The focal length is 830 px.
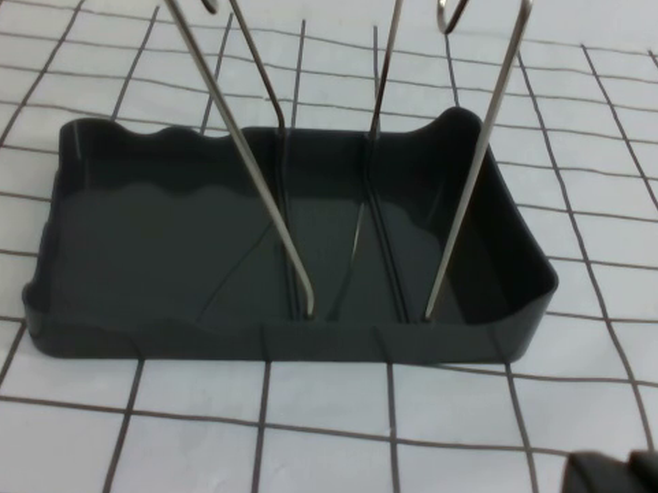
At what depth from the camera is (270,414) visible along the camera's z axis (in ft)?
1.033

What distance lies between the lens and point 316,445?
0.307 m

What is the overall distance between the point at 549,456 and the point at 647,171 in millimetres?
227

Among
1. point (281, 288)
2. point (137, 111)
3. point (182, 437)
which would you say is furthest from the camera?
point (137, 111)

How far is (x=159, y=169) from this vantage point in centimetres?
42.3

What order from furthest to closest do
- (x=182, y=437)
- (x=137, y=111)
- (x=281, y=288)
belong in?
1. (x=137, y=111)
2. (x=281, y=288)
3. (x=182, y=437)

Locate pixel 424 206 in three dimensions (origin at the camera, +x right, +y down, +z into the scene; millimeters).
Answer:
(49, -21, 429)

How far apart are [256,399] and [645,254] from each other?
222mm

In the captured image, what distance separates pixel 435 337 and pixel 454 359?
1.9 cm

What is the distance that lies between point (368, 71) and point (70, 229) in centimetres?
23.1

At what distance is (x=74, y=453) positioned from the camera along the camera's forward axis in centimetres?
28.9

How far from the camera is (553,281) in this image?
34.4cm

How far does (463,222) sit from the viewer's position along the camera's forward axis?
0.415 m

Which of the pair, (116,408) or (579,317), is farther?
(579,317)

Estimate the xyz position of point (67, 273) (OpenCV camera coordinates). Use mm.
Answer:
(-114, 12, 359)

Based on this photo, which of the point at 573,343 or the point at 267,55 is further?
the point at 267,55

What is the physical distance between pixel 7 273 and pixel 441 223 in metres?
0.207

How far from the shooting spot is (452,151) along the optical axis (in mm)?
426

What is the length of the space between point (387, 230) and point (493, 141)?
0.376 feet

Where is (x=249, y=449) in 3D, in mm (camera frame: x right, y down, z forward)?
(-29, 75, 301)

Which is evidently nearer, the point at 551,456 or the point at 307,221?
the point at 551,456

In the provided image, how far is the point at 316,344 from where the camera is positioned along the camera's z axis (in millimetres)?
328

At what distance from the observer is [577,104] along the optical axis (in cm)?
53.3
